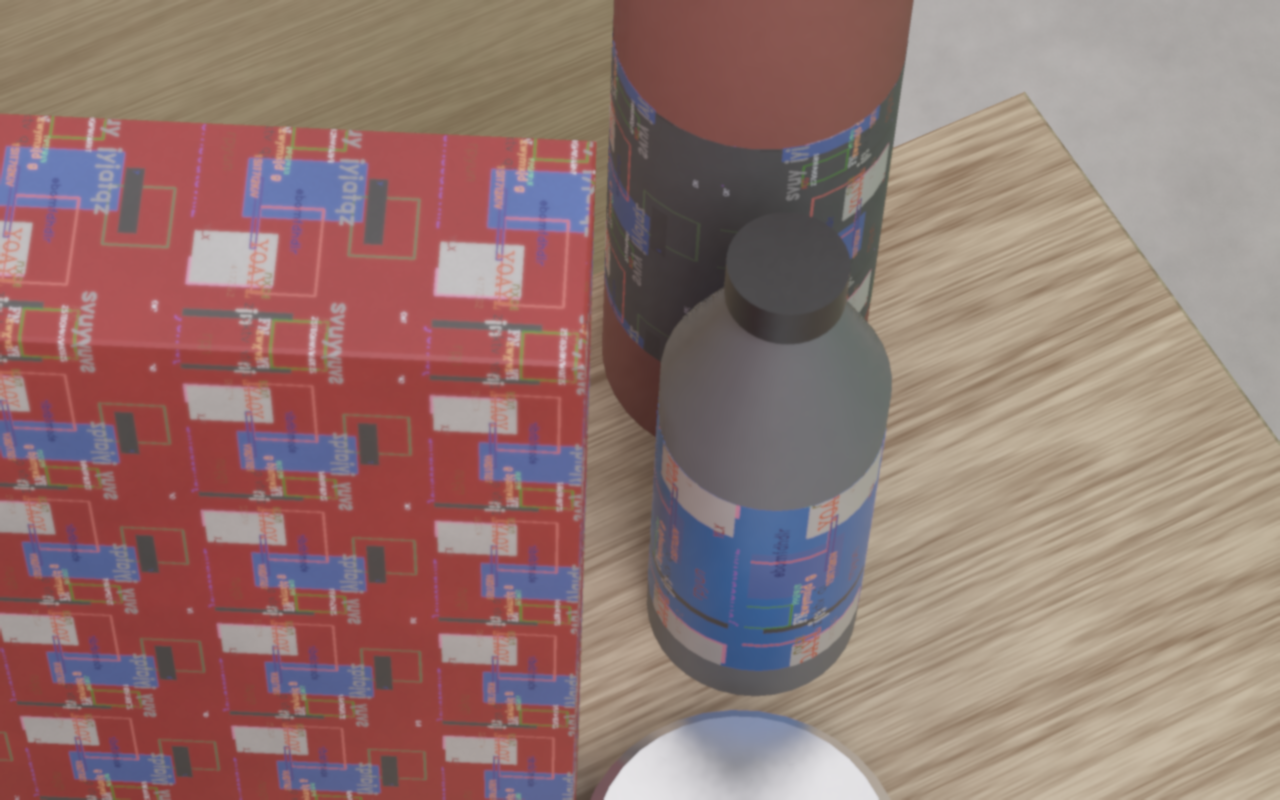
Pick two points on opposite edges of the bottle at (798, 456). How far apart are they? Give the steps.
Real span: about 5.7 cm
Edge pixels: (656, 446), (880, 462)
Span in pixels = sqrt((880 - 656)^2 + (462 - 446)^2) = 225 px
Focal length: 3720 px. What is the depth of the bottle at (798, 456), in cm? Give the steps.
Depth = focal length * real span / span in pixels = 3720 * 5.7 / 225 = 94.2 cm
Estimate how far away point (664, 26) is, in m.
0.909
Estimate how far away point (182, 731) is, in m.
0.888
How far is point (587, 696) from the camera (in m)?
1.019
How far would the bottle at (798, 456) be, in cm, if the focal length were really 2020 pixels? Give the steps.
Depth = focal length * real span / span in pixels = 2020 * 5.7 / 225 = 51.2 cm
